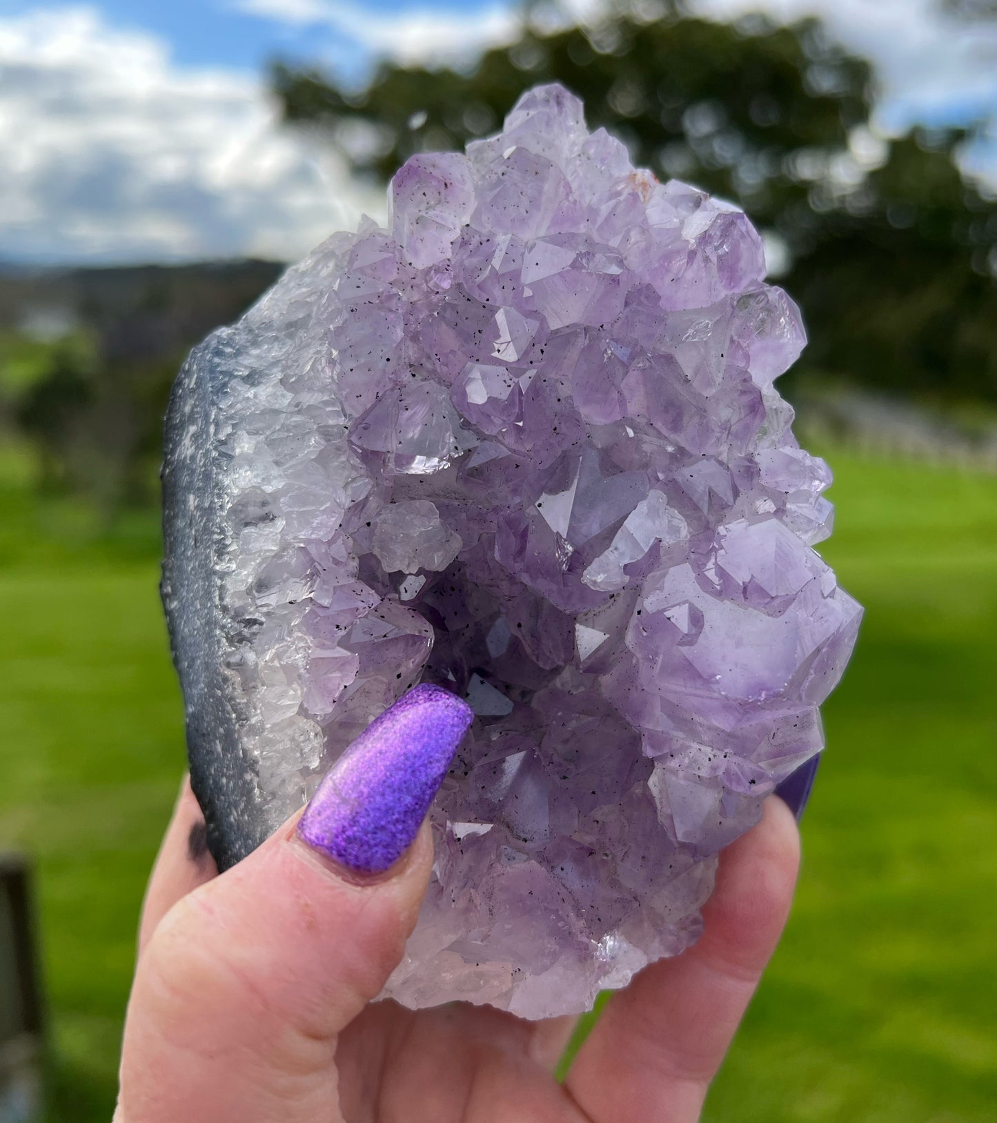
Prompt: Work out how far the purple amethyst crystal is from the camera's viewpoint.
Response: Maybe 18.8 cm.

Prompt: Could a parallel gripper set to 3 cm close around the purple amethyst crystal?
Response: nope

